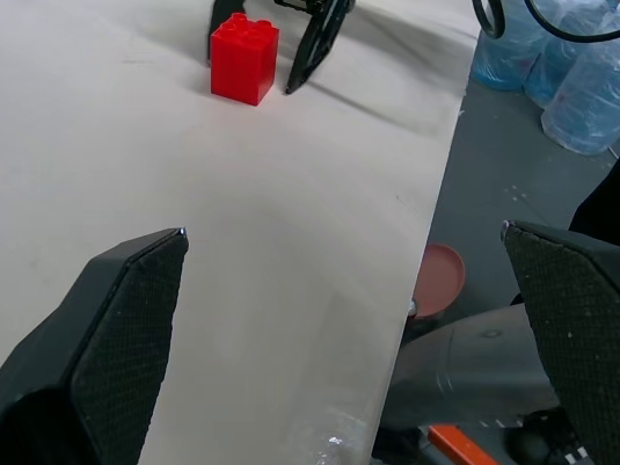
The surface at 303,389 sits 17 cm from the camera.
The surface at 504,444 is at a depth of 83 cm.
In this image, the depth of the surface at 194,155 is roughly 24 cm.
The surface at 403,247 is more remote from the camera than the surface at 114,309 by 16 cm.
